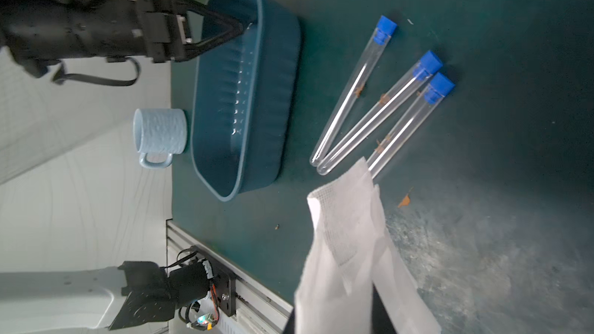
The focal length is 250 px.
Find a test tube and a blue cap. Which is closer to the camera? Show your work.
Test tube: at (386, 28), depth ≈ 21.9 cm
Blue cap: at (440, 85), depth ≈ 18.8 cm
Comparison: 18.8 < 21.9
Closer to the camera: blue cap
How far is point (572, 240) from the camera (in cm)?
14.6
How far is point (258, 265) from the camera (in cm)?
37.6
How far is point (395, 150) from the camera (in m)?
0.223
